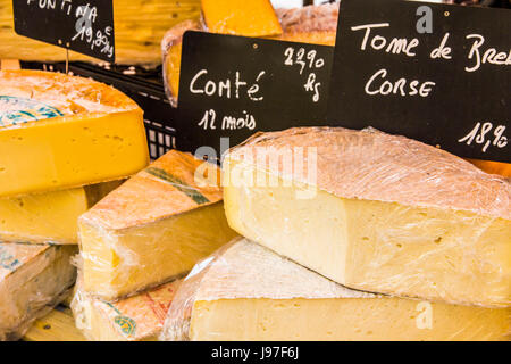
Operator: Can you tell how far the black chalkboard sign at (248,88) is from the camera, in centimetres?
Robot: Approximately 82.0 centimetres
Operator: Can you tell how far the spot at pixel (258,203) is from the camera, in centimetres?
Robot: Approximately 76.6 centimetres
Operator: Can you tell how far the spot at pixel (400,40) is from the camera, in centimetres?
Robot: Approximately 73.9 centimetres
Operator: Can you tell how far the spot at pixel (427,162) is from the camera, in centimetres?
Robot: Approximately 73.0 centimetres
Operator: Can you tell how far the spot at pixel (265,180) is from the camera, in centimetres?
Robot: Approximately 75.2 centimetres
